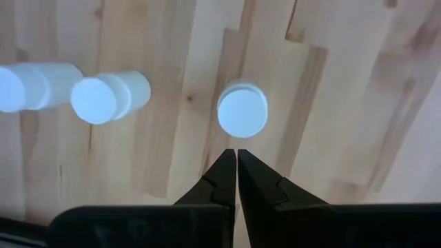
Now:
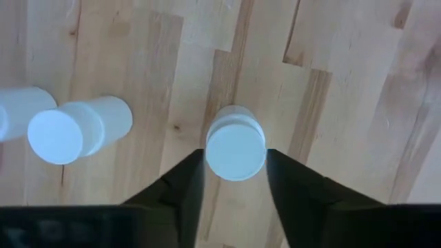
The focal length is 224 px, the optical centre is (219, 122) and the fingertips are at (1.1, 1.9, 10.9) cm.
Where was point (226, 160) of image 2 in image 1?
[235, 119]
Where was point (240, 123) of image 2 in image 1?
[246, 89]
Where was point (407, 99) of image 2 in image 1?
[397, 73]
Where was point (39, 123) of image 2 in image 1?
[81, 89]
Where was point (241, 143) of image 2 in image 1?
[248, 105]
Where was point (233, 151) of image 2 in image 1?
[242, 112]
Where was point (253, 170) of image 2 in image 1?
[258, 128]
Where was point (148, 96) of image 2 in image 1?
[165, 70]
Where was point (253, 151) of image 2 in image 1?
[258, 111]
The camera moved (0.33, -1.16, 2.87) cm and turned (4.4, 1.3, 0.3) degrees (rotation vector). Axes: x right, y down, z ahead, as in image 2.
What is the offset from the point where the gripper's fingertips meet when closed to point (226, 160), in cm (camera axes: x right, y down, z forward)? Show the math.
In image 1: (235, 119)
Lens distortion: small
Without the rotation = (235, 119) rotated by (-4.4, -1.3, -0.3) degrees = (230, 136)
Shift in y = 136 - 160 = -24 px
Pixels from centre = 136 - 122 = 14 px
Depth = (focal length * move down - pixels from centre * move ahead) / shift = (224 * (-1.16) - 14 * 2.87) / (-24) = (-259.84 - 40.18) / (-24) = -300.02 / (-24) = 12.5 cm
Right of the camera = (x - centre x) * depth / focal length = (226 - 219) * 12.5 / 224 = 0.4 cm
Down from the camera = (y - centre y) * depth / focal length = (160 - 122) * 12.5 / 224 = 2.1 cm
Offset = (right, down, depth) - fingertips = (0.4, 2.1, 12.5) - (1.1, 1.9, 10.9) = (-0.7, 0.2, 1.6) cm
If I closed now, would that point be between the fingertips? maybe
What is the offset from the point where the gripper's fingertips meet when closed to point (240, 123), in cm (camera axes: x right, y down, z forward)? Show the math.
In image 1: (246, 89)
Lens distortion: small
Without the rotation = (246, 89) rotated by (-4.4, -1.3, -0.3) degrees = (241, 106)
Shift in y = 106 - 123 = -17 px
Pixels from centre = 106 - 122 = -16 px
Depth = (focal length * move down - pixels from centre * move ahead) / shift = (224 * (-1.16) - (-16) * 2.87) / (-17) = (-259.84 - (-45.92)) / (-17) = -213.92 / (-17) = 12.6 cm
Right of the camera = (x - centre x) * depth / focal length = (240 - 219) * 12.6 / 224 = 1.2 cm
Down from the camera = (y - centre y) * depth / focal length = (123 - 122) * 12.6 / 224 = 0.1 cm
Offset = (right, down, depth) - fingertips = (1.2, 0.1, 12.6) - (1.1, 1.9, 10.9) = (0.1, -1.8, 1.7) cm
If I closed now, would that point be between the fingertips? no
